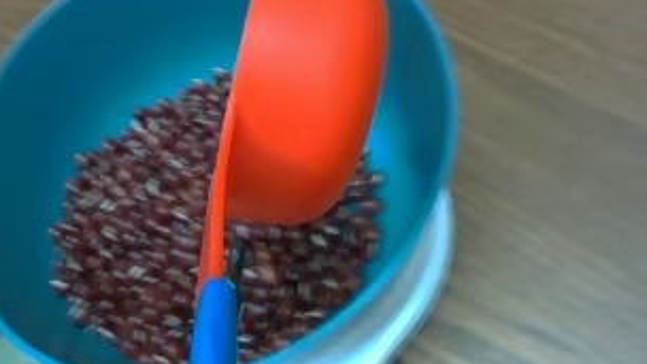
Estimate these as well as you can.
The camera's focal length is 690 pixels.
Query: What is the depth value of the point at (x=164, y=218), in cm? Digits only.
Result: 25.3
Query: How far from the point at (x=135, y=352) is the point at (x=247, y=275), in cm? Digits only.
Result: 4.6
Query: How far does the point at (x=98, y=220) sit from the point at (x=141, y=94), in cm? Digits only.
Result: 6.5
Query: Tell me the distance from the viewpoint to the point at (x=141, y=94). Give it in cm. Digits only.
Result: 29.4
